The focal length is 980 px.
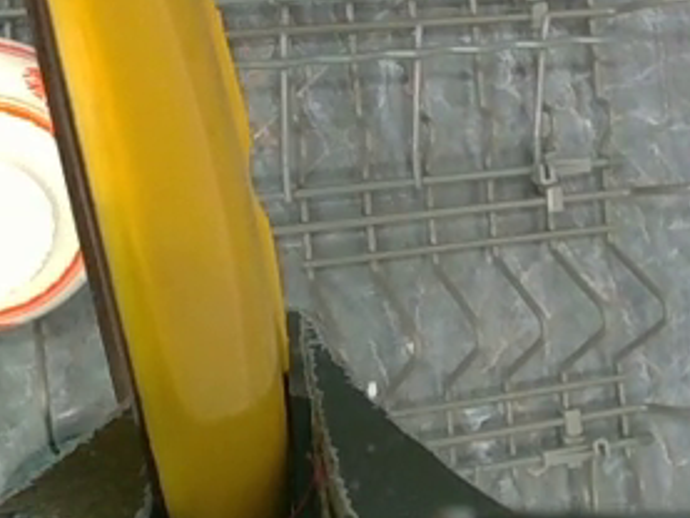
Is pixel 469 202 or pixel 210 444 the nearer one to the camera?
pixel 210 444

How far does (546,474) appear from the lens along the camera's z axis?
464 millimetres

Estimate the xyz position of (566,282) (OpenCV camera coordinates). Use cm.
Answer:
(10.2, 1.0, 46.4)

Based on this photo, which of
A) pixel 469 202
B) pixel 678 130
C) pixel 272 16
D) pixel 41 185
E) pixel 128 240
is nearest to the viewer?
pixel 128 240

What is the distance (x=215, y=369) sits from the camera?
87 mm

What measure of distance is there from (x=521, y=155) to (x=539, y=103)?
0.03m

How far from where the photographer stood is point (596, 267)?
1.537 ft

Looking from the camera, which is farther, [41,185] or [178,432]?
[41,185]

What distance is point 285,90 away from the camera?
1.365 feet

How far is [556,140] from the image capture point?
18.07 inches

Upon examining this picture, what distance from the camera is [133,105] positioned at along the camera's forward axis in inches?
3.21

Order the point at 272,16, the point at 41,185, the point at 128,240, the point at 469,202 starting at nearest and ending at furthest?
the point at 128,240
the point at 41,185
the point at 272,16
the point at 469,202

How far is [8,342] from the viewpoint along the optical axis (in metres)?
0.39

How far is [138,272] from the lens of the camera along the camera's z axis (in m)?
0.08

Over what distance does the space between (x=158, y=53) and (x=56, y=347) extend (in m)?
0.33

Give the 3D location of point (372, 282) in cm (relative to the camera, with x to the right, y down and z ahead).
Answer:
(1.1, 1.0, 43.6)

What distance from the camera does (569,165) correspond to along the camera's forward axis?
460 mm

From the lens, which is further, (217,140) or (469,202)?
(469,202)

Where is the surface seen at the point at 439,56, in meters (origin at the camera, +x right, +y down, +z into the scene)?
(0.042, -0.092, 0.440)

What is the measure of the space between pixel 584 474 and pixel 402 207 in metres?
0.15

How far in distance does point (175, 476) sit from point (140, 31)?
3.9 cm

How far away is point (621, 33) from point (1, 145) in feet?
0.98

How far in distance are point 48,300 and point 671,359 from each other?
29.8 cm
